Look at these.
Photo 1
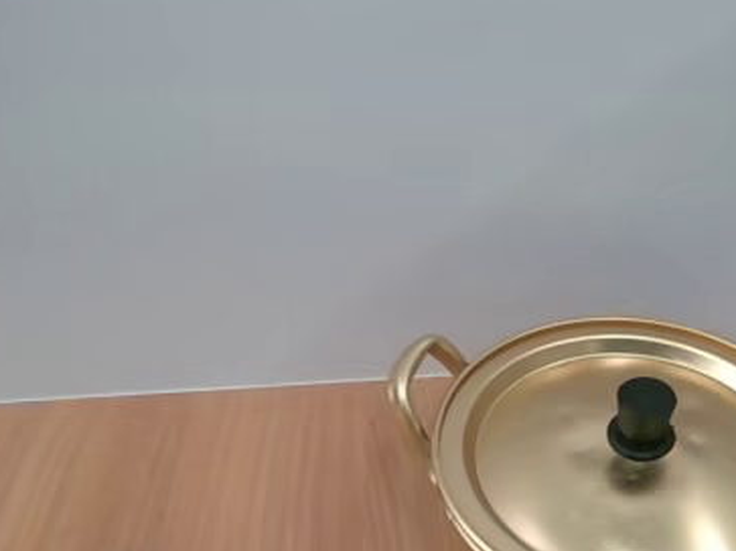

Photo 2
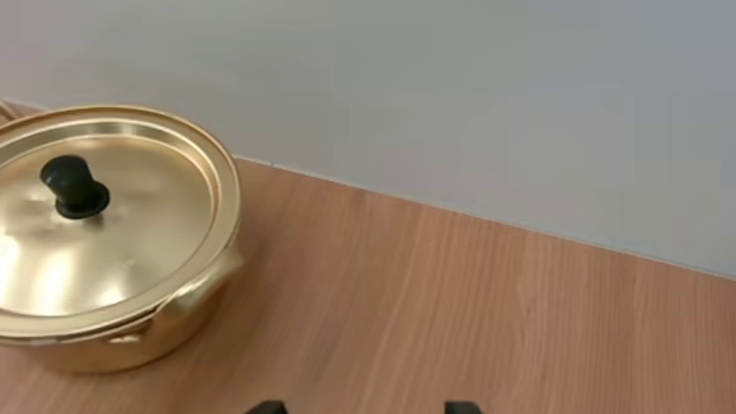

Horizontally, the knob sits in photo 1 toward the right.
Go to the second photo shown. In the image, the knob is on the left.
